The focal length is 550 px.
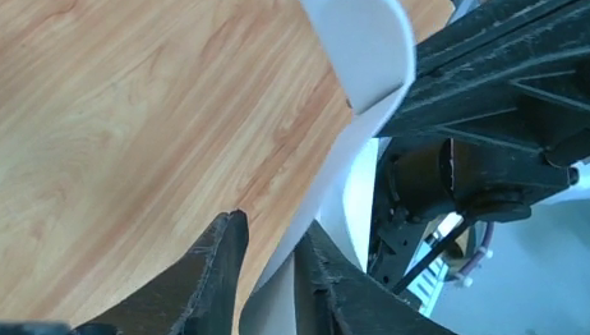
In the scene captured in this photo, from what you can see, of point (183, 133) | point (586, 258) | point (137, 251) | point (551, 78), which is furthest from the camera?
point (586, 258)

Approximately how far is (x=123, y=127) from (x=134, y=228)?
6.9 cm

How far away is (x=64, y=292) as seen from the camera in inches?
12.78

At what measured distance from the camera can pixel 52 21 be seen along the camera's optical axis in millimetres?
356

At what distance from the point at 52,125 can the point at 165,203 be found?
88 mm

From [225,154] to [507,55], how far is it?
0.965 ft

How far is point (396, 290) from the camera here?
17.71 inches

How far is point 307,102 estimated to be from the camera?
467 mm

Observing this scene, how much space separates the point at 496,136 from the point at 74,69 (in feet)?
0.925

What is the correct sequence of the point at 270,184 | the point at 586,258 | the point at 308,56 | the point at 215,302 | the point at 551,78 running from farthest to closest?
the point at 586,258
the point at 308,56
the point at 270,184
the point at 551,78
the point at 215,302

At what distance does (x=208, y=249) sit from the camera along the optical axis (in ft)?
0.365

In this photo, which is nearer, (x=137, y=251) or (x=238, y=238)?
(x=238, y=238)

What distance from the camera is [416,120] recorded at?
0.484 ft

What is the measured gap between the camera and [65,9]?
0.363 m

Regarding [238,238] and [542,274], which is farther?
[542,274]

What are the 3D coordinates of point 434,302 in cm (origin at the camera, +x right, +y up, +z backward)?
(12.3, -12.0, -49.8)

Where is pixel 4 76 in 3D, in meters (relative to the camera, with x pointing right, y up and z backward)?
(-0.180, 0.057, -0.331)

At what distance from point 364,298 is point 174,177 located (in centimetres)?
30.8

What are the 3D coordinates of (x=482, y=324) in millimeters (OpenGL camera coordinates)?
(176, -148, -531)

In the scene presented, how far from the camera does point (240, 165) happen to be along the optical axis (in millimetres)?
416

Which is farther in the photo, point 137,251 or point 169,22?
point 169,22

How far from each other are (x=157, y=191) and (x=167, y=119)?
0.173 feet

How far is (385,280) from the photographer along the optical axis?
464 mm
